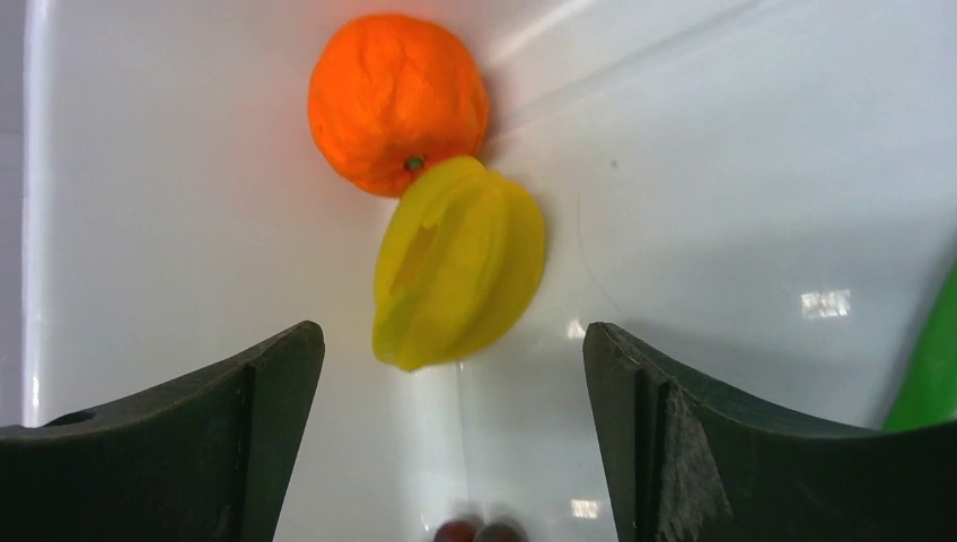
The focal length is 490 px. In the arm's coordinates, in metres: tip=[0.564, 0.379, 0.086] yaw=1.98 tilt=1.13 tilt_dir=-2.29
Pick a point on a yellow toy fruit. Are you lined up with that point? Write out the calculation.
Yellow toy fruit: pixel (457, 277)
Going straight down, the gripper lands at: (555, 327)
Gap right in the image: about -0.013 m
Gap up in the image: about 0.019 m
Image right, in the arm's axes = (cos(yaw), sin(yaw)) = (cos(1.98), sin(1.98)) = (-0.398, 0.917)
Image up, in the arm's axes = (-sin(yaw), cos(yaw)) = (-0.917, -0.398)
Move = gap right * image right + gap up * image up = -0.013 * (-0.398, 0.917) + 0.019 * (-0.917, -0.398) = (-0.012, -0.019) m
Goal = tip + move = (0.564, 0.379) + (-0.012, -0.019) = (0.552, 0.360) m
Length of the move = sqrt((-0.012)^2 + (-0.019)^2) = 0.022 m
Lined up (within 0.02 m)? 0.022 >= 0.02, so no
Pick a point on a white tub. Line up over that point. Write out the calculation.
White tub: pixel (735, 169)
Going straight down, the gripper lands at: (555, 327)
Gap right in the image: about 0.068 m
Gap up in the image: about 0.050 m
Image right, in the arm's axes = (cos(yaw), sin(yaw)) = (cos(1.98), sin(1.98)) = (-0.398, 0.917)
Image up, in the arm's axes = (-sin(yaw), cos(yaw)) = (-0.917, -0.398)
Move = gap right * image right + gap up * image up = 0.068 * (-0.398, 0.917) + 0.050 * (-0.917, -0.398) = (-0.073, 0.042) m
Goal = tip + move = (0.564, 0.379) + (-0.073, 0.042) = (0.491, 0.421) m
Length of the move = sqrt((-0.073)^2 + 0.042^2) = 0.084 m
Lined up already (within 0.02 m)? 0.084 >= 0.02, so no
